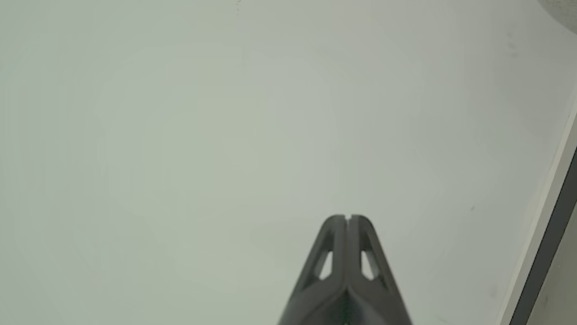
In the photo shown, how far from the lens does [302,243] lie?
2.368ft

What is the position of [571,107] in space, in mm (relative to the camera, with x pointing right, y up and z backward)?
(455, 92, -587)

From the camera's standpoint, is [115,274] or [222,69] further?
[115,274]

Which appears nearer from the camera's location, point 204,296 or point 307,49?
point 307,49

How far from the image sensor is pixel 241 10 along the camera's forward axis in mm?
596

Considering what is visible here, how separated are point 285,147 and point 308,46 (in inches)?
6.31

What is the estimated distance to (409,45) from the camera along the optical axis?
584 millimetres

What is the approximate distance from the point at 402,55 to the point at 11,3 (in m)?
0.554

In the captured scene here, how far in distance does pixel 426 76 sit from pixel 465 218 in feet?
0.877

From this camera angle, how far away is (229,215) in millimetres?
714

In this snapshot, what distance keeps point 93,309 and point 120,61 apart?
48.8 cm

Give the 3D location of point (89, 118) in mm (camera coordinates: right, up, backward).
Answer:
(-305, 66, -673)

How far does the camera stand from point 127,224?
736 millimetres

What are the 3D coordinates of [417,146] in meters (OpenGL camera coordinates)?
(0.209, 0.028, -0.636)

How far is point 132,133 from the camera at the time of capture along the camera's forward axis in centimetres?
67.6

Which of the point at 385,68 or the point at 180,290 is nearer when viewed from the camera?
the point at 385,68

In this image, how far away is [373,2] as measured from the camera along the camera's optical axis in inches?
22.46

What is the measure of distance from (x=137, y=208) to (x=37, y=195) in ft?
0.532

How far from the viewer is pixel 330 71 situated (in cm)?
61.1

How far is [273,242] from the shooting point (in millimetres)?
726

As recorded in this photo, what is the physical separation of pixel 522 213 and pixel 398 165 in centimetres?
25.2
